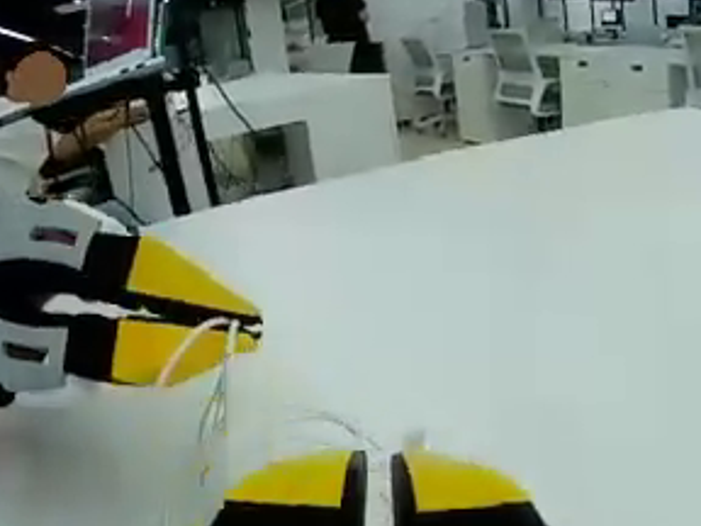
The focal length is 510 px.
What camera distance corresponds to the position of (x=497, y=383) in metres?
0.24

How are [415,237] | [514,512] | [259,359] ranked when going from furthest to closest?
[415,237], [259,359], [514,512]

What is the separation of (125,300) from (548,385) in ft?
0.64

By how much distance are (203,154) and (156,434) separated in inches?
61.83

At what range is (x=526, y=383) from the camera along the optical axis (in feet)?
0.78

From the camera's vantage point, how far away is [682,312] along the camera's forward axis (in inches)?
10.23

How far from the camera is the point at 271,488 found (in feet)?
0.33

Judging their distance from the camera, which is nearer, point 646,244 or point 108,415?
point 108,415

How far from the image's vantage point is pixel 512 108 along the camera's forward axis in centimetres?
343.7

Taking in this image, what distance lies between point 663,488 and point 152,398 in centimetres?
25.8

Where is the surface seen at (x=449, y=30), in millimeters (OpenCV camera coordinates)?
(837, -1998, 4035)

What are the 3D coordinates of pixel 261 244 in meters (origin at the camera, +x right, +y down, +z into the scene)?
(-0.080, -0.016, 0.459)

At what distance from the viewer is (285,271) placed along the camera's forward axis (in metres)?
0.40

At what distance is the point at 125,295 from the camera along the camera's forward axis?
0.18 metres

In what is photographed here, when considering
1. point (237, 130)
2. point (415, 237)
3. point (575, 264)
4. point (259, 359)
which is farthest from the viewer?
point (237, 130)

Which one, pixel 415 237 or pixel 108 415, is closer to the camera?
pixel 108 415

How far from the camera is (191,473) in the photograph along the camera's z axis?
0.21 metres

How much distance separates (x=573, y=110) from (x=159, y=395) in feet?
10.11

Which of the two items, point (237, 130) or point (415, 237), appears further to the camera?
point (237, 130)

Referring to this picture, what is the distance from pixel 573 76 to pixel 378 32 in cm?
216.4

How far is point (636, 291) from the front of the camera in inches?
11.49

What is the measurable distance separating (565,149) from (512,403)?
1.603 ft

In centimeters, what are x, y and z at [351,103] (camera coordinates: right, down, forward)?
(0.1, -66.7, 207.9)
